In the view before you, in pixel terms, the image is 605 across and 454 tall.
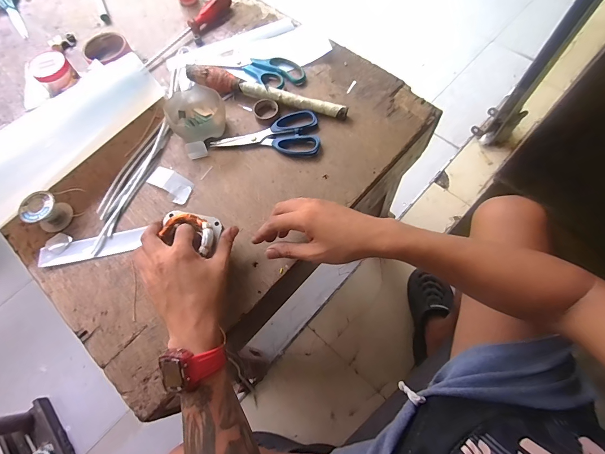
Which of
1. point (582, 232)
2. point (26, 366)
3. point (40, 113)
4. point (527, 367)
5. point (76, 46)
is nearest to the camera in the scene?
point (527, 367)

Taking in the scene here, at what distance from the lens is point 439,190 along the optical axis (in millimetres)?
1040

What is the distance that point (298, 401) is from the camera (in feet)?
2.753

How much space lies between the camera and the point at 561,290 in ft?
1.119

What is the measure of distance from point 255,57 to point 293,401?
0.810 meters

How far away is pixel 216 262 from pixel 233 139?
9.60 inches

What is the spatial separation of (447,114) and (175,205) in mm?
1331

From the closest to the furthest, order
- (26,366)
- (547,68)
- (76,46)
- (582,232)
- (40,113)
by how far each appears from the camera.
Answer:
(40,113), (582,232), (76,46), (547,68), (26,366)

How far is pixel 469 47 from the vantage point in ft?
4.881

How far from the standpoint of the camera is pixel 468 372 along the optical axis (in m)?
0.493

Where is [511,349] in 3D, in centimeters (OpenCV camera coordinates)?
(29.8, 17.5, 46.2)

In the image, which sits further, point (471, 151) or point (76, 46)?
point (471, 151)

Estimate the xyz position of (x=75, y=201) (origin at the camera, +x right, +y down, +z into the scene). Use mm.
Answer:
(-362, -40, 516)

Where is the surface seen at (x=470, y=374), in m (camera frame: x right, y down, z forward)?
(0.255, 0.222, 0.489)

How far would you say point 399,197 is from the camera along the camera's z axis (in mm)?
1261

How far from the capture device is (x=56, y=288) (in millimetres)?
466

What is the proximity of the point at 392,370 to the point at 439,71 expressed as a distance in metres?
1.319

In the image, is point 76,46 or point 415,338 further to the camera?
point 415,338

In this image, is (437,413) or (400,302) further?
(400,302)

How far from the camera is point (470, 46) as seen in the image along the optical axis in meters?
1.487

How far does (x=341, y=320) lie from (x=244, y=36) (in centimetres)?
72.4

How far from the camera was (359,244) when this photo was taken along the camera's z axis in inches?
14.12

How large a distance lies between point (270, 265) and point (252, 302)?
0.183ft
